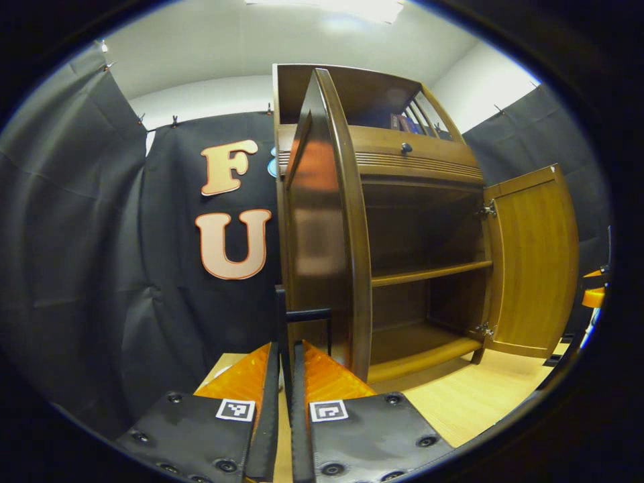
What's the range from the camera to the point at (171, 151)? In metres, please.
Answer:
0.792 m or so.
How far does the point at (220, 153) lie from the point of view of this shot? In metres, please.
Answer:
Somewhere near 0.834 m.
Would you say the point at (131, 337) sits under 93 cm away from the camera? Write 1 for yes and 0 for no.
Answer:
1
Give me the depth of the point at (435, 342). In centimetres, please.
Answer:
It's 56.4 cm away.
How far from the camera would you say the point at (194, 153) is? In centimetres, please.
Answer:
The camera is 81.3 cm from the point at (194, 153).
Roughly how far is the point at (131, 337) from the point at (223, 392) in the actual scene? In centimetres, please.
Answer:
It comes to 81.0 cm.
